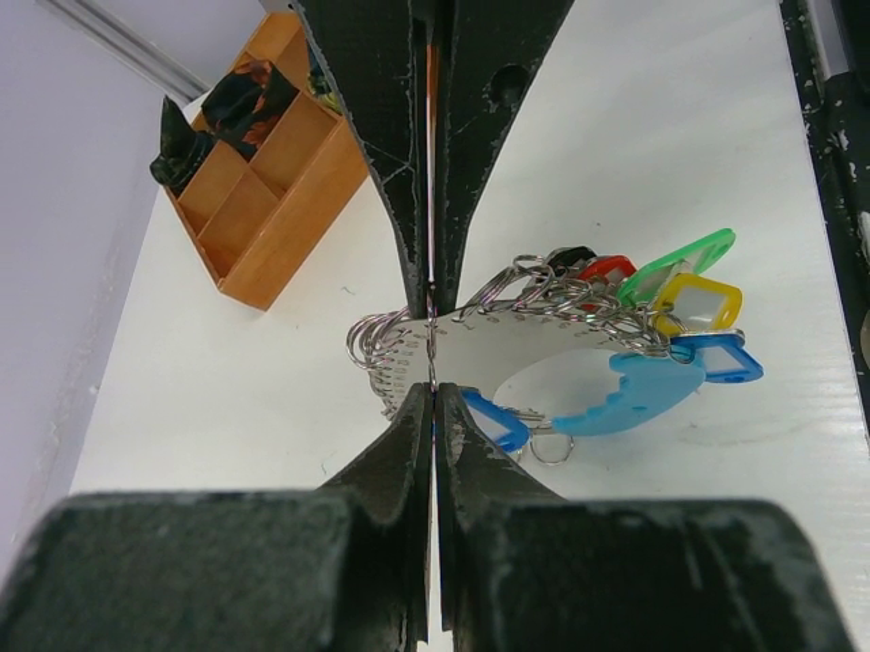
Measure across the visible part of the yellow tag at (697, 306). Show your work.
True size ≈ 1.7 cm
Edge pixels: (697, 276), (697, 330)
Size in pixels = 330 - 276 = 54 px
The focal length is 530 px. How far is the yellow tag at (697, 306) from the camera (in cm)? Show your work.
Distance = focal length · true size / size in pixels = 530 · 1.7 / 54 = 16.7 cm
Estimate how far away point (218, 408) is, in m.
0.467
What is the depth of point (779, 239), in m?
0.250
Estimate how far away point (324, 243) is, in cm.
45.5
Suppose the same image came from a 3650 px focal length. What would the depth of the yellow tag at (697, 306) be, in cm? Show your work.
Distance = focal length · true size / size in pixels = 3650 · 1.7 / 54 = 114.9 cm
